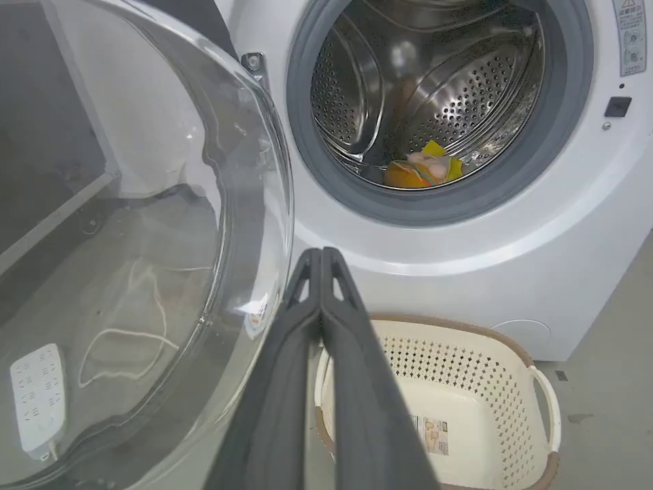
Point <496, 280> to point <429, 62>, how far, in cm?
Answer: approx 47.4 cm
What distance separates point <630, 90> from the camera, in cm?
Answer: About 34.6 cm from the camera.
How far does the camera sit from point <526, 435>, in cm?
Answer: It's 44.8 cm away.
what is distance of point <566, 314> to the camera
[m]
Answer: Somewhere near 0.535 m.
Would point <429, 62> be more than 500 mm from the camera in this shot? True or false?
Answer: true
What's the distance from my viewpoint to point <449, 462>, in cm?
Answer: That's 51.5 cm.
